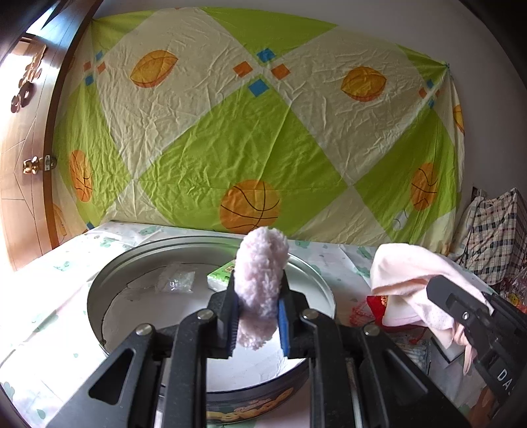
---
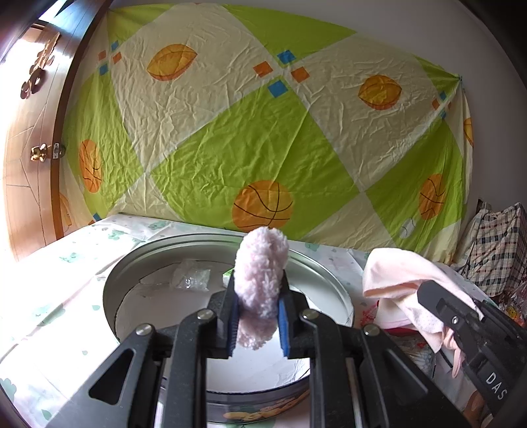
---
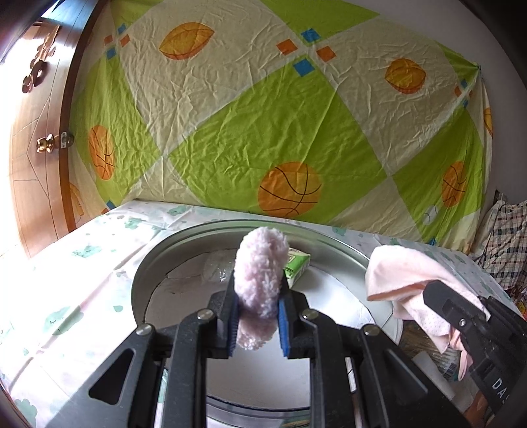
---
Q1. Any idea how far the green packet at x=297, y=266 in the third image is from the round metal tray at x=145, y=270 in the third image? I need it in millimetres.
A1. 186

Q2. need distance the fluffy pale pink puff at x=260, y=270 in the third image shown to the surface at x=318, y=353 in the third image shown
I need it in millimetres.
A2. 50

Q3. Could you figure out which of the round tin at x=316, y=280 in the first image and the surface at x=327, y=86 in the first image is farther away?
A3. surface at x=327, y=86 in the first image

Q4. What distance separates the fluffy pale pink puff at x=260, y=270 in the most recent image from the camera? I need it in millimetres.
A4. 98

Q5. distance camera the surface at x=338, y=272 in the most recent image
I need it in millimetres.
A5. 277

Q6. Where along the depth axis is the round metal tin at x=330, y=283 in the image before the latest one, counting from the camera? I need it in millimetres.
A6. 245

